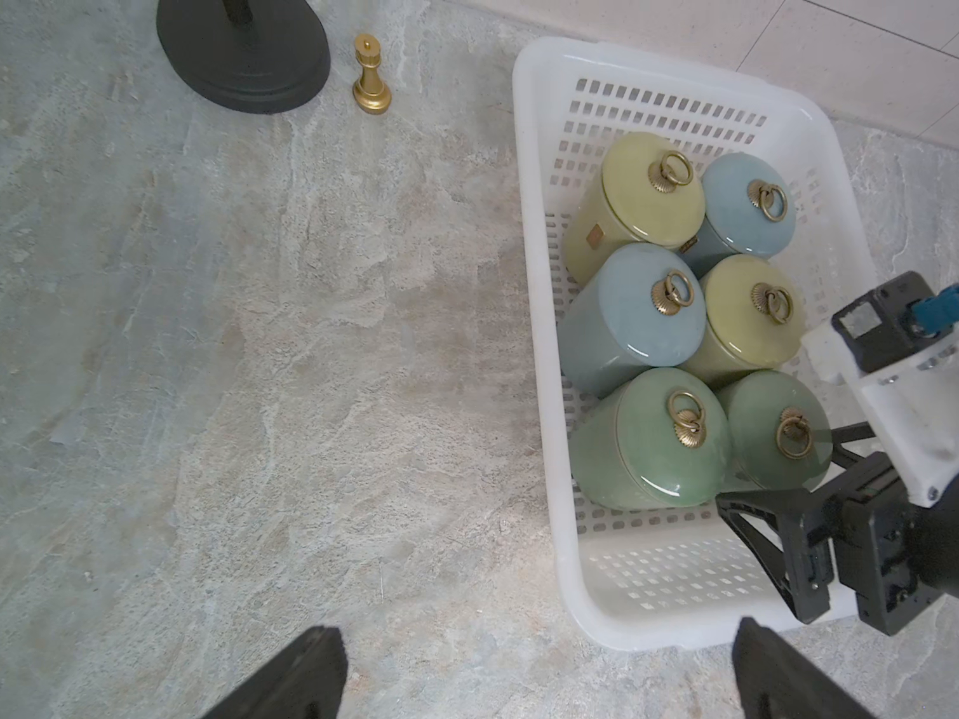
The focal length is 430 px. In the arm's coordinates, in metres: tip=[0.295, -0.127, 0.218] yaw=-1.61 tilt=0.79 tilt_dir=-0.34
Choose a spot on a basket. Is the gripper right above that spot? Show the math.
Basket: at (547, 315)
Where the gripper would land: (453, 562)
Error right in the image ≈ 0.033 m
Error up in the image ≈ 0.125 m
Image right, in the arm's axes = (cos(yaw), sin(yaw)) = (cos(-1.61), sin(-1.61)) = (-0.039, -0.999)
Image up, in the arm's axes = (-sin(yaw), cos(yaw)) = (0.999, -0.039)
Move = error right × image right + error up × image up = 0.033 × (-0.039, -0.999) + 0.125 × (0.999, -0.039) = (0.124, -0.038) m
Target = tip + move = (0.295, -0.127) + (0.124, -0.038) = (0.419, -0.165) m
Length of the move = √(0.124² + (-0.038)²) = 0.130 m
Lined up (within 0.02 m)? 0.130 ≥ 0.02, so no
